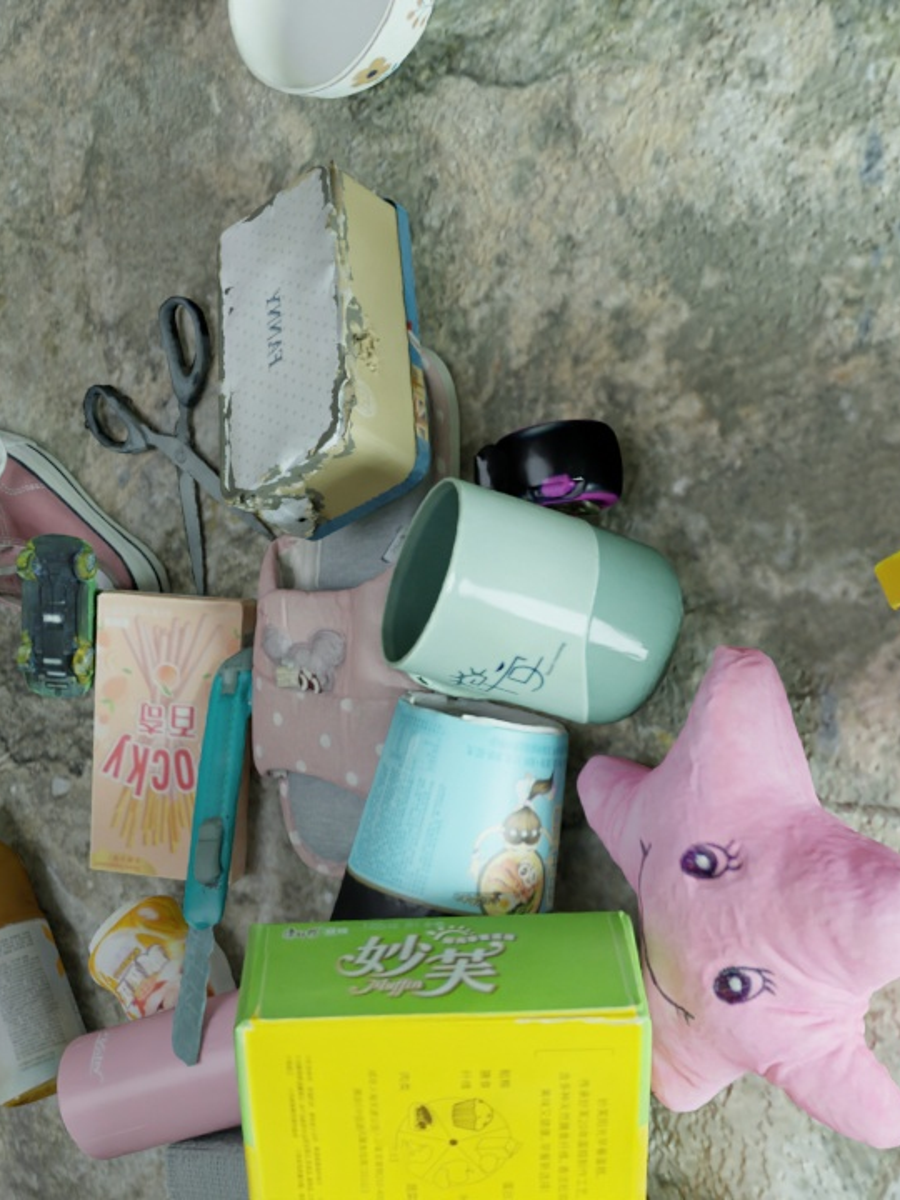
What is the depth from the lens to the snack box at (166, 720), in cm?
84.5
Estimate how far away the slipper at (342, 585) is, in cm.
75.6
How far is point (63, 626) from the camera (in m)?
0.83
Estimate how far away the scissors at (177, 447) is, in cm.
87.2
